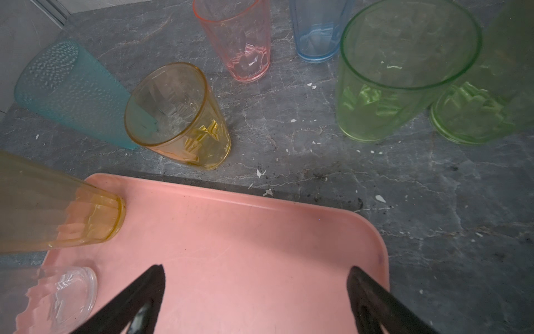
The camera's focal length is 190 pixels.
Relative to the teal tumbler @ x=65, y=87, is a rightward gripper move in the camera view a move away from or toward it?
Away from.
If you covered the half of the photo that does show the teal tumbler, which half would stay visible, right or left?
Right.
